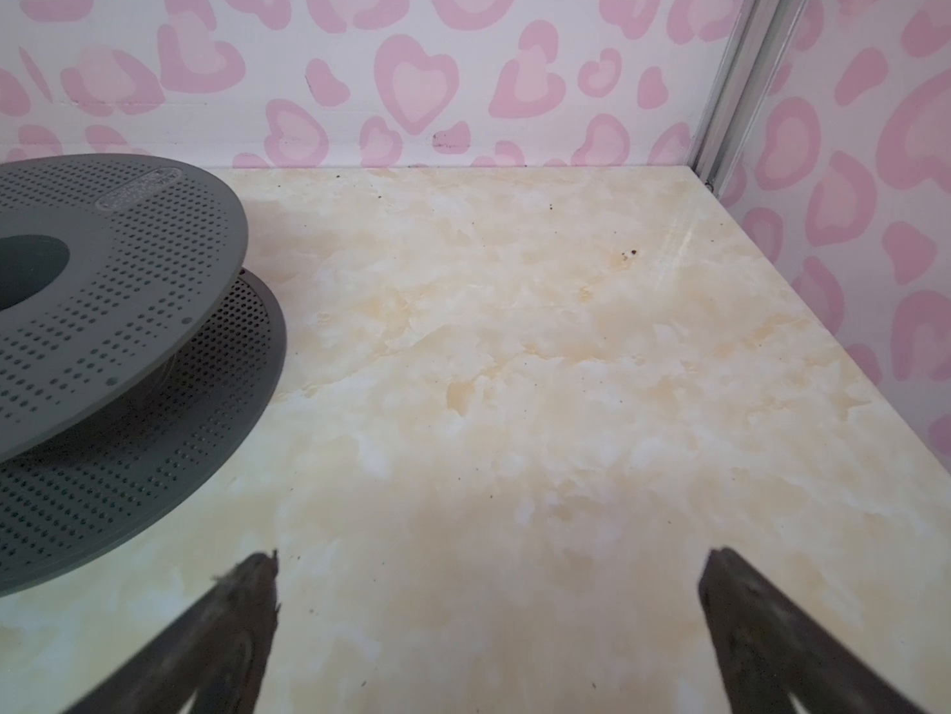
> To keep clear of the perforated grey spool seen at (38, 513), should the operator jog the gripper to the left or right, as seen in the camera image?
right
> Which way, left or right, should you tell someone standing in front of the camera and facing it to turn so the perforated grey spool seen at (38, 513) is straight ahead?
right
